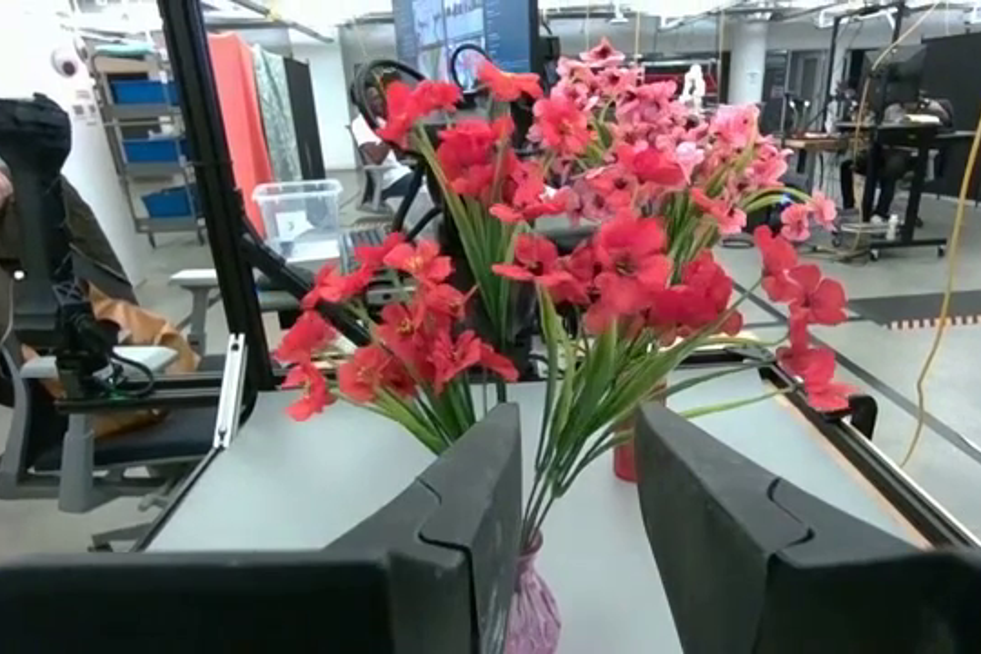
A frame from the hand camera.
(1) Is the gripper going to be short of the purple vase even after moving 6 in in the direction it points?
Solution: yes
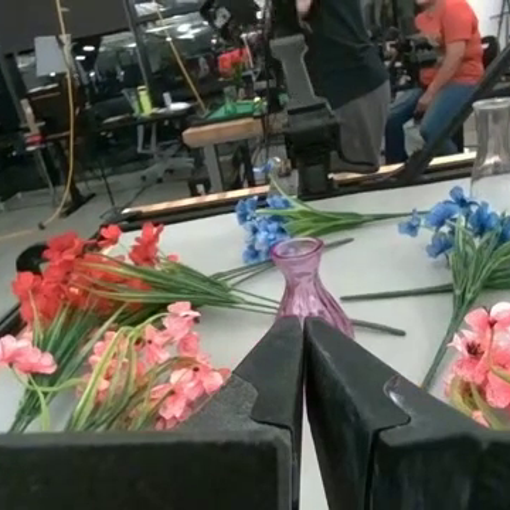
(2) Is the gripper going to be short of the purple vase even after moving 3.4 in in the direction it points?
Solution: yes
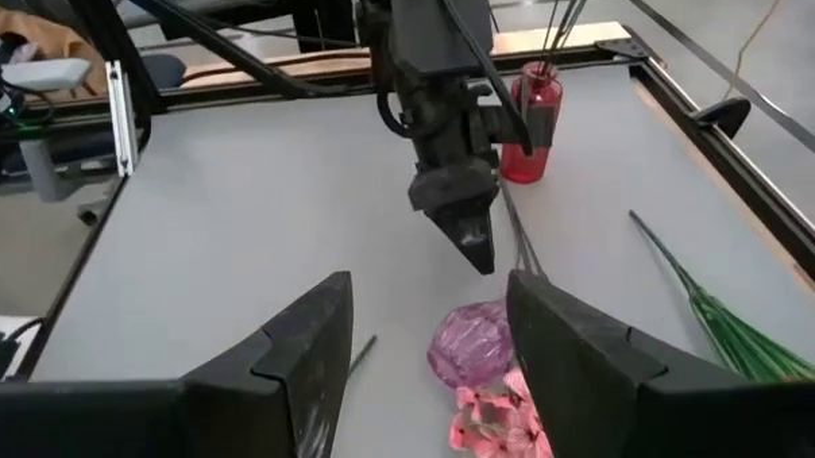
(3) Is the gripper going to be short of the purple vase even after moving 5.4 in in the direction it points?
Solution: yes
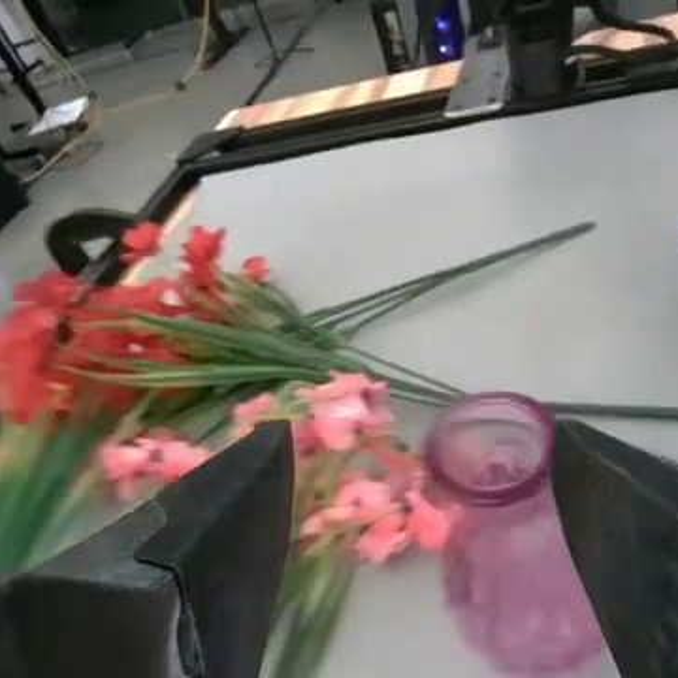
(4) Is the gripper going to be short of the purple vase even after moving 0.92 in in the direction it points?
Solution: yes
